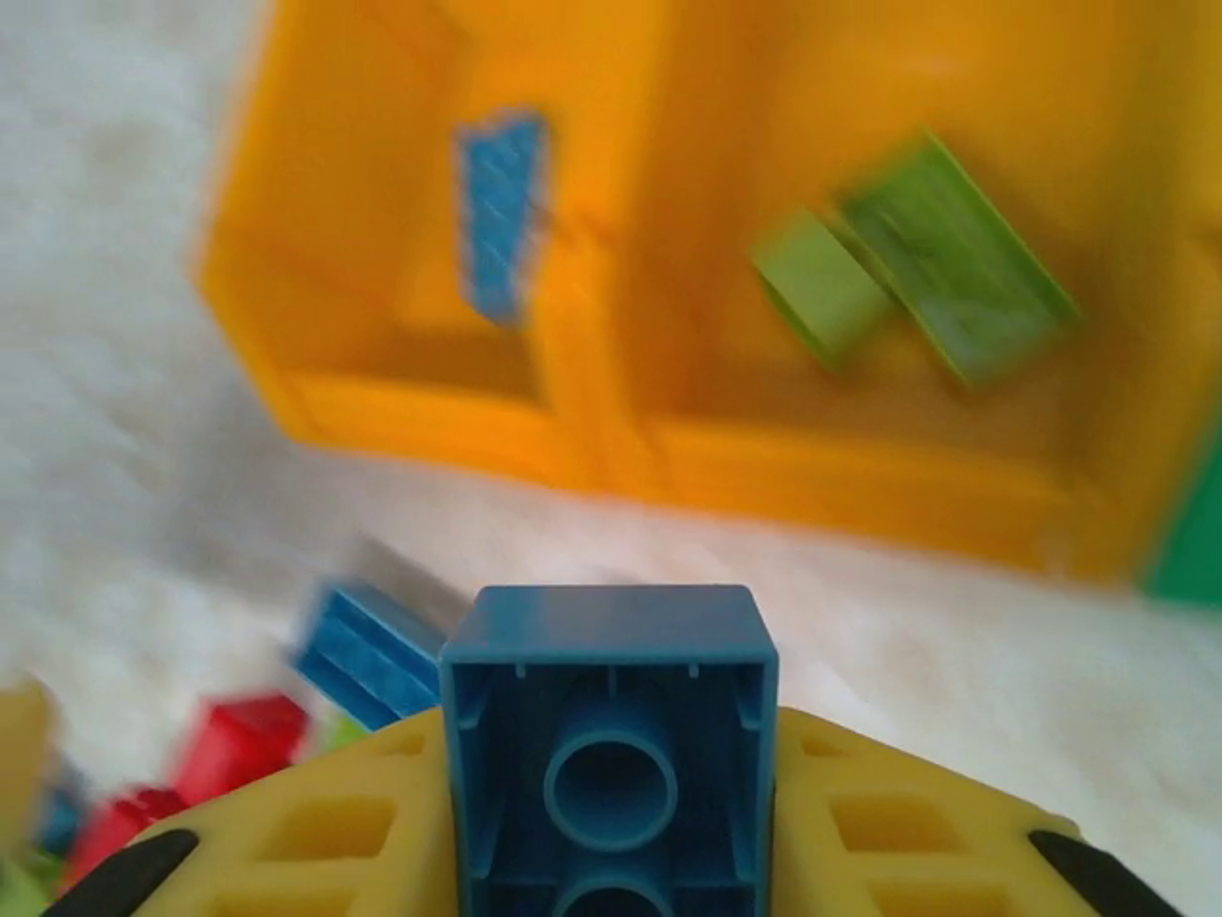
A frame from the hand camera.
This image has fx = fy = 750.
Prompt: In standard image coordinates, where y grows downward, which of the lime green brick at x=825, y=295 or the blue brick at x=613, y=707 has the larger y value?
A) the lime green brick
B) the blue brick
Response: B)

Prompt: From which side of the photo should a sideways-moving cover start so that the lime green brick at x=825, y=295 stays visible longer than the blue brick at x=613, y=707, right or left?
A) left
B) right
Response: A)

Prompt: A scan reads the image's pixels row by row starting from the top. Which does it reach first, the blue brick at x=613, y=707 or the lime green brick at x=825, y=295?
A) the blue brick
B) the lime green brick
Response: B)

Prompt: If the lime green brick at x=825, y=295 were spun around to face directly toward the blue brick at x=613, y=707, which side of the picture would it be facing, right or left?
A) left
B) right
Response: A)

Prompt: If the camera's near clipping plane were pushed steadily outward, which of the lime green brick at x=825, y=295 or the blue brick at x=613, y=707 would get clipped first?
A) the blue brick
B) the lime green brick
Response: A)

